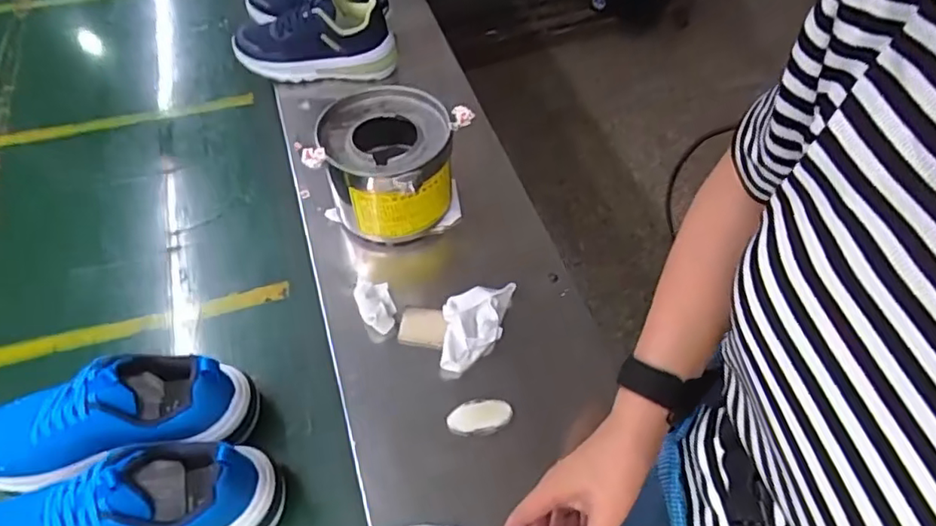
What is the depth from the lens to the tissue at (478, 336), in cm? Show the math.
Edges: (481, 286), (453, 378)
Actual size parallel to the image plane ~ 9.9 cm
Size in the image = sqrt((481 - 453)**2 + (378 - 286)**2) = 96 px
Focal length ~ 590 px
Distance = focal length * actual size / size in the image = 590 * 9.9 / 96 = 60.8 cm
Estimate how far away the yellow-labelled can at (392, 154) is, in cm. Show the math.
Edges: (384, 85), (384, 243)
Actual size parallel to the image plane ~ 18.0 cm
Size in the image = 243 - 85 = 158 px
Distance = focal length * actual size / size in the image = 590 * 18.0 / 158 = 67.2 cm
